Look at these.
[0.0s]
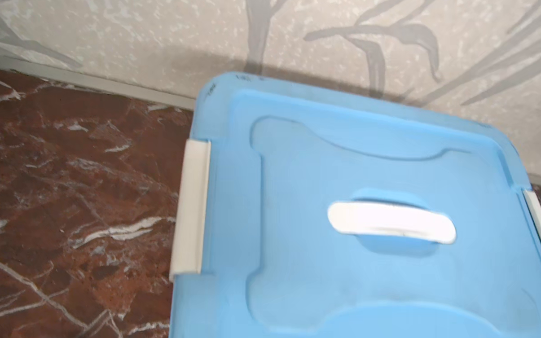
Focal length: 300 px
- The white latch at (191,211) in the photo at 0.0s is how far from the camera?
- 7.9in
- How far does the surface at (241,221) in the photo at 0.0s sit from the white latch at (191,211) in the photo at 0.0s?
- 1.4in
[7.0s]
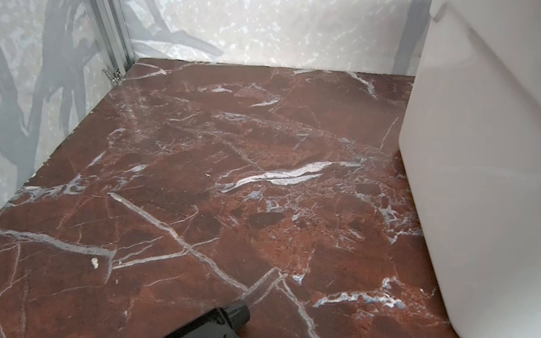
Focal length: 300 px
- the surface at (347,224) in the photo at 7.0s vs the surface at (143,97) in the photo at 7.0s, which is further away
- The surface at (143,97) in the photo at 7.0s
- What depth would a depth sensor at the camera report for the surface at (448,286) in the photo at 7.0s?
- 6.7in
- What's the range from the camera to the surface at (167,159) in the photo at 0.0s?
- 16.4in
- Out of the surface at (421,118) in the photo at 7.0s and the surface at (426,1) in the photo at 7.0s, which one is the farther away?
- The surface at (426,1) in the photo at 7.0s
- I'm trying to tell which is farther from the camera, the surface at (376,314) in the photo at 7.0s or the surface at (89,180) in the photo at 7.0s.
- The surface at (89,180) in the photo at 7.0s
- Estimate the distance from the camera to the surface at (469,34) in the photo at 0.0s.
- 16.2in
